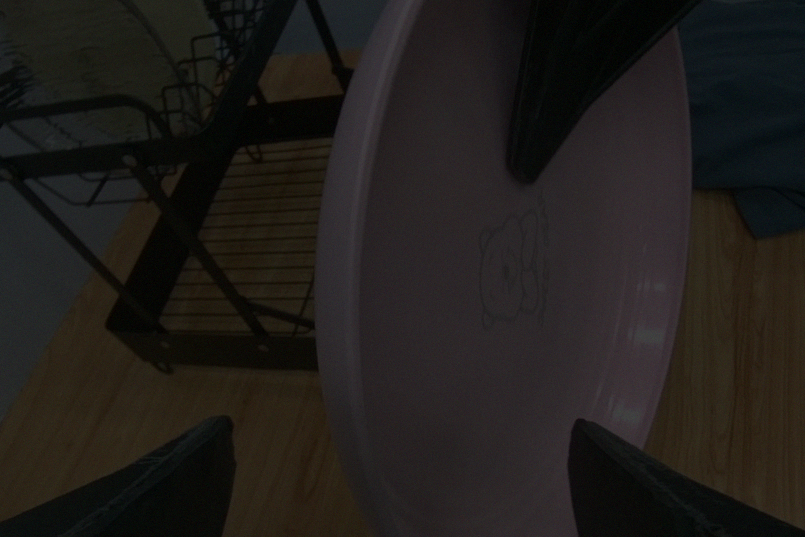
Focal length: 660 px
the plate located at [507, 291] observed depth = 20.0cm.
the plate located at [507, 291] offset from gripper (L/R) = Right: 3.2cm.
